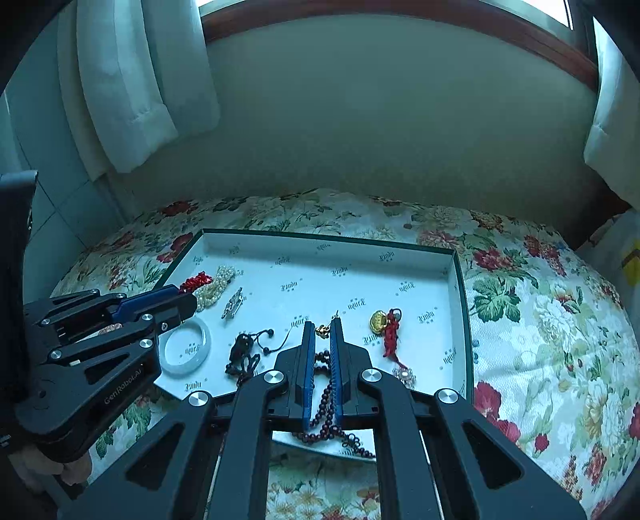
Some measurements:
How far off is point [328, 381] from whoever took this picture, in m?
~0.192m
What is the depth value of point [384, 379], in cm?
~7.3cm
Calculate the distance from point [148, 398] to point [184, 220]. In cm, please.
~36.9cm
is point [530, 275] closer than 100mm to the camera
no
